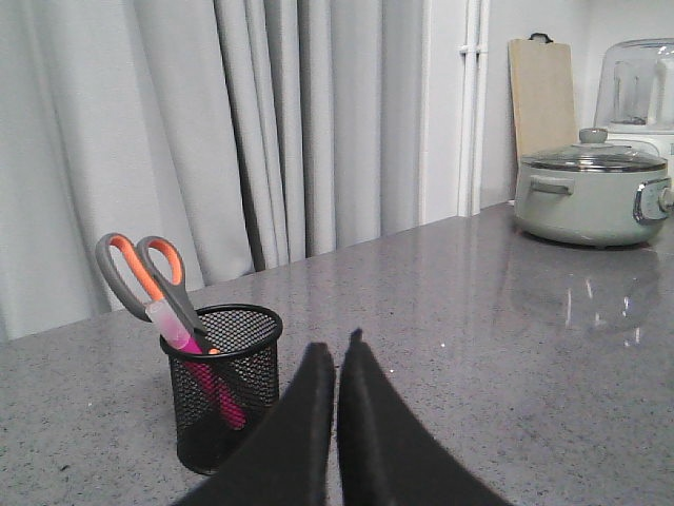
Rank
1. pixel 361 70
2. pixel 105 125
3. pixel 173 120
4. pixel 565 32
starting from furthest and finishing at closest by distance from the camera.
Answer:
pixel 565 32 > pixel 361 70 > pixel 173 120 > pixel 105 125

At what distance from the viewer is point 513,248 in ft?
2.894

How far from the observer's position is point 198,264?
738mm

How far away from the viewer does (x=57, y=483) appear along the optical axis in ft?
1.225

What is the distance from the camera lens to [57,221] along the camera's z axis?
59.9cm

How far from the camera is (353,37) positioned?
2.832 ft

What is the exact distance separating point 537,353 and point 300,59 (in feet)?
1.773

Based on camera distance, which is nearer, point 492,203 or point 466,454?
point 466,454

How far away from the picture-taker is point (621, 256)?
82.7 cm

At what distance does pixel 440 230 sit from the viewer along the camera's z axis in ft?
3.295

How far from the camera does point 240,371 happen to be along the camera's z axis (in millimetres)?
363

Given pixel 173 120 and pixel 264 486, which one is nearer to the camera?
pixel 264 486

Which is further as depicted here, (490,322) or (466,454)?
(490,322)

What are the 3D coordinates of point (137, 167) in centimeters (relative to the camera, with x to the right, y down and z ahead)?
(-24.8, -8.0, 64.7)

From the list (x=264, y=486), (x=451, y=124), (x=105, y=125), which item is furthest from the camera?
(x=451, y=124)

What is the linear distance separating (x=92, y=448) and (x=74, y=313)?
261 mm

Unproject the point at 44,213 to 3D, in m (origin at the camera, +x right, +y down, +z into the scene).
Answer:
(-0.327, -0.021, 0.586)

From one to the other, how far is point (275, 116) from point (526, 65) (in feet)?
2.249

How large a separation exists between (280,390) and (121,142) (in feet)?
1.186

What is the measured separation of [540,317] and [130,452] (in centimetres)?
46.2

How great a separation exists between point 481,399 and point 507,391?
0.095 feet

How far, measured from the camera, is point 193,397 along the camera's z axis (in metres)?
0.370

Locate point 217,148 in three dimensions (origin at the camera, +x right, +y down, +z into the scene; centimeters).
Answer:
(-16.8, -11.7, 72.7)
